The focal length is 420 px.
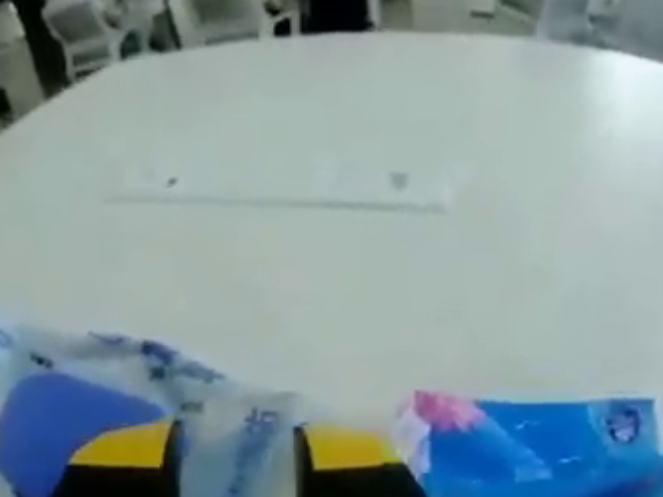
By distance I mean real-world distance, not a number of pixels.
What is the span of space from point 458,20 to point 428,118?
8.546 feet

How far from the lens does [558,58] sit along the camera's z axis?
0.61 metres

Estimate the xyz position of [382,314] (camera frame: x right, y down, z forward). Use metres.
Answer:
(0.028, 0.035, 0.229)

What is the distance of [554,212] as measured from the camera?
0.29 meters

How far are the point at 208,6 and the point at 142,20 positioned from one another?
95.6 centimetres

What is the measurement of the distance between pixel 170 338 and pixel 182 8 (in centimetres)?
355.5

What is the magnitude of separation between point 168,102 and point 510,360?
0.54m

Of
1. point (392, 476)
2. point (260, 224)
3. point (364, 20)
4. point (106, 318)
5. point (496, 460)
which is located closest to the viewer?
point (392, 476)

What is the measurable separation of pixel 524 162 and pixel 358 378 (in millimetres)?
254

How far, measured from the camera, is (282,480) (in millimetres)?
134

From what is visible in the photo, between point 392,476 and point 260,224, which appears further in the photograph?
point 260,224

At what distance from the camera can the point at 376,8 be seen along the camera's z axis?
244.9 centimetres

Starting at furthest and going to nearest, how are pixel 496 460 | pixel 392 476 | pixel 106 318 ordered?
pixel 106 318 → pixel 496 460 → pixel 392 476

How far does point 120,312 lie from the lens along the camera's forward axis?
0.779 ft

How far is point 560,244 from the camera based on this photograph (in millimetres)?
260

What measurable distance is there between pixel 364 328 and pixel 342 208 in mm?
111

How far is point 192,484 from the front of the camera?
147 mm

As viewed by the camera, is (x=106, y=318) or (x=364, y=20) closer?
(x=106, y=318)

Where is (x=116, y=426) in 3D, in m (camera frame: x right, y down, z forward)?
(-0.095, 0.084, 0.165)

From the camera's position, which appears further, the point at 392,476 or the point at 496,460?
the point at 496,460

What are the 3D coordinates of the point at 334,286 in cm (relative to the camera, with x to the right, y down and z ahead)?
(0.2, 2.2, 24.7)

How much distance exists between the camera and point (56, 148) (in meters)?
0.47

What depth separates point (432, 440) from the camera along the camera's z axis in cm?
14.8
